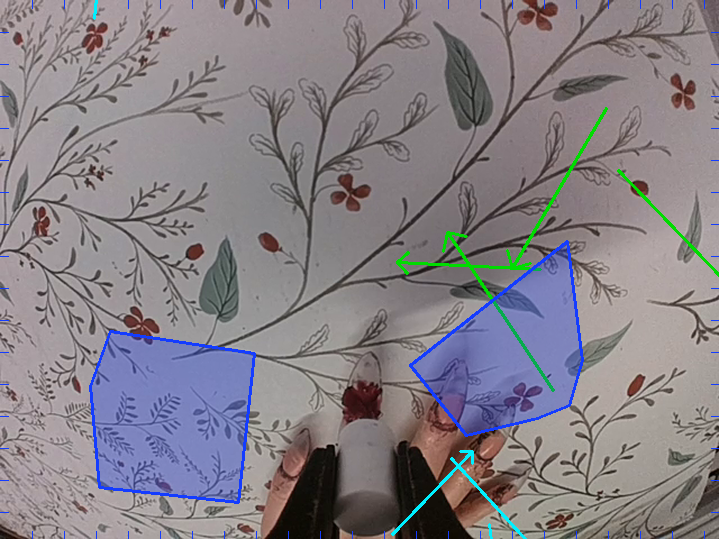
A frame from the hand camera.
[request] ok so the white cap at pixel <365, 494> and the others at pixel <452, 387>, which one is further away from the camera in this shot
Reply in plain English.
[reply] My answer is the others.
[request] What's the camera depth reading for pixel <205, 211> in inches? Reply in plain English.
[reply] Estimated at 5.1 inches.
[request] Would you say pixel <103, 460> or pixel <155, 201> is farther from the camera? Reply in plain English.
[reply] Pixel <103, 460> is more distant.
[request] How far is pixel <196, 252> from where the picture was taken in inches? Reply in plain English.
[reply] Close to 5.3 inches.
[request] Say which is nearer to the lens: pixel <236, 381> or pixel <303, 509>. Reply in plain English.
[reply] That would be pixel <303, 509>.
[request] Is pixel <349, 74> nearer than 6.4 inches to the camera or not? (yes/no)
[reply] yes
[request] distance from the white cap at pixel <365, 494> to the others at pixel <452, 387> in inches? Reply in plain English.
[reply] Just about 2.5 inches.
